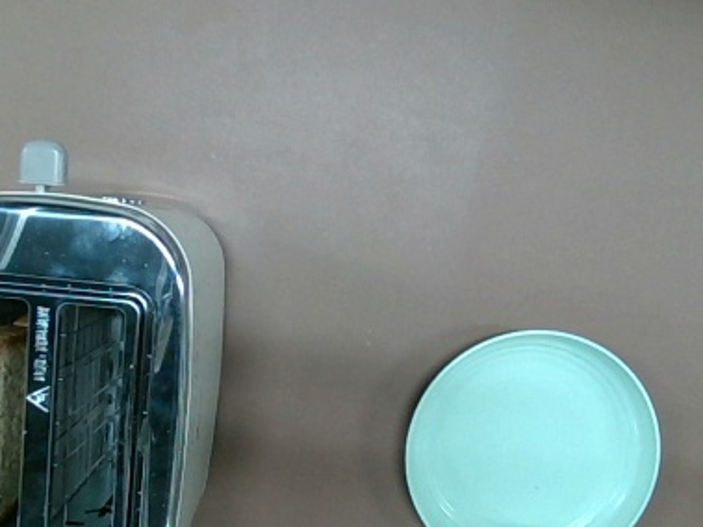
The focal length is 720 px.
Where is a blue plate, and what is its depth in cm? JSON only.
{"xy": [535, 435], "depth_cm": 56.9}
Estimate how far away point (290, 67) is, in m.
0.546
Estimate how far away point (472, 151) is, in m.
0.553
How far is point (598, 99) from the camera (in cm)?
54.9
